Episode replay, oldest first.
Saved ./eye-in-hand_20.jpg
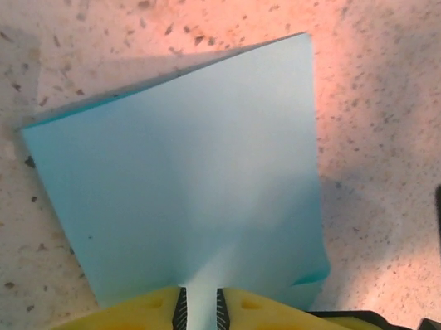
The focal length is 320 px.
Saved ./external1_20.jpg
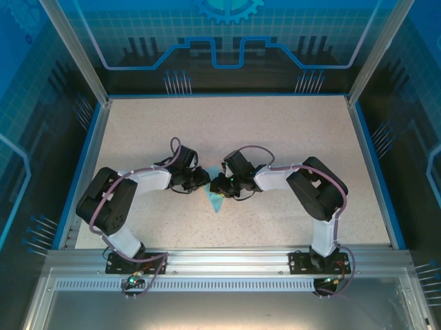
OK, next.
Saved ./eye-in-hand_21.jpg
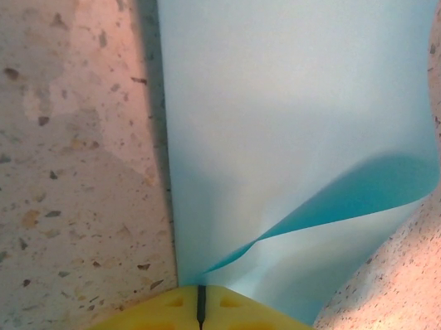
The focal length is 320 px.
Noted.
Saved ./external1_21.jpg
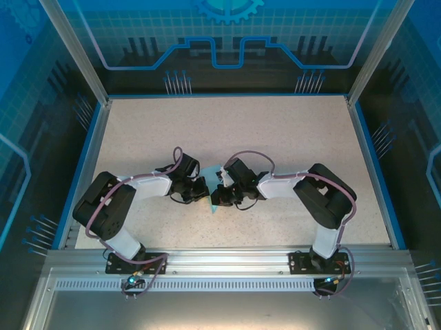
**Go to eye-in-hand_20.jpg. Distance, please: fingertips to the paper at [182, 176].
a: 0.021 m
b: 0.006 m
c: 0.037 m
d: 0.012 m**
c

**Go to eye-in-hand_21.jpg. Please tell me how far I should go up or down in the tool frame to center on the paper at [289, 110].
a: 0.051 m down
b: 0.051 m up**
b

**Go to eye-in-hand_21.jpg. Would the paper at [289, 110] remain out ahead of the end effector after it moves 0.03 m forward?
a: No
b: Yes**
a

